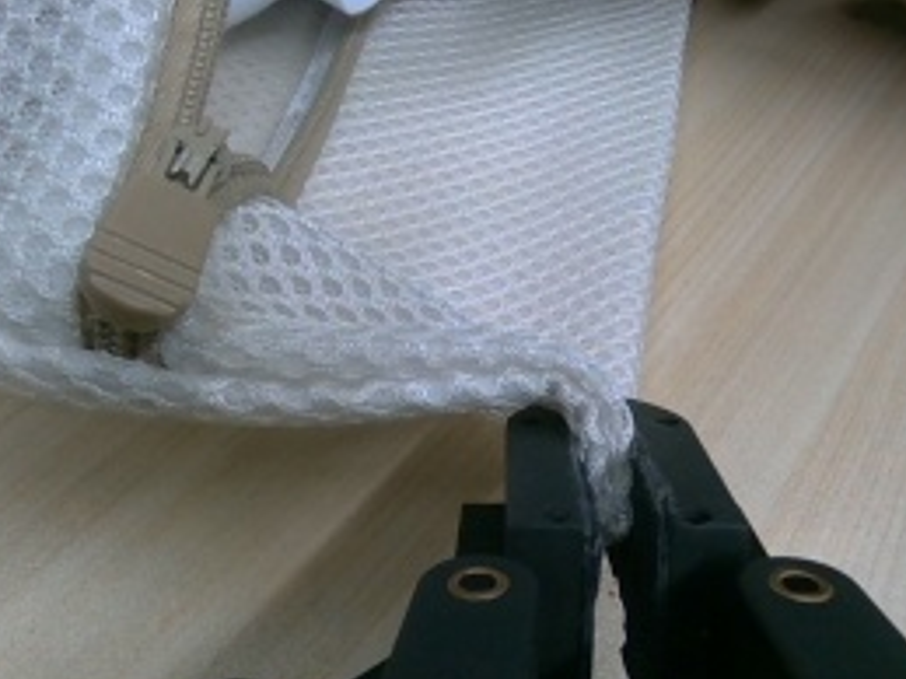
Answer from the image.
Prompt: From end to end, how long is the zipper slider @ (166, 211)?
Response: 2.9 centimeters.

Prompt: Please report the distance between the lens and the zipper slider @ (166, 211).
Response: 8.9 centimeters.

